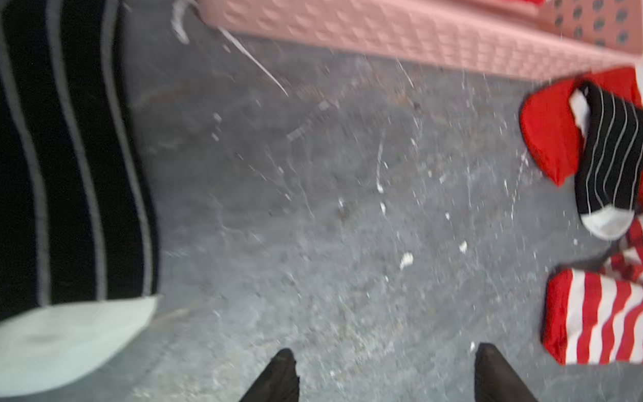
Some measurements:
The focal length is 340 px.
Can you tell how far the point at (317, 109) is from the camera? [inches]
8.2 inches
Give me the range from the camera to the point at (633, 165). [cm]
29.2 centimeters
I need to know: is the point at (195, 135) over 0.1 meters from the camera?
yes
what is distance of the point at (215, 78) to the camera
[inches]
7.5 inches
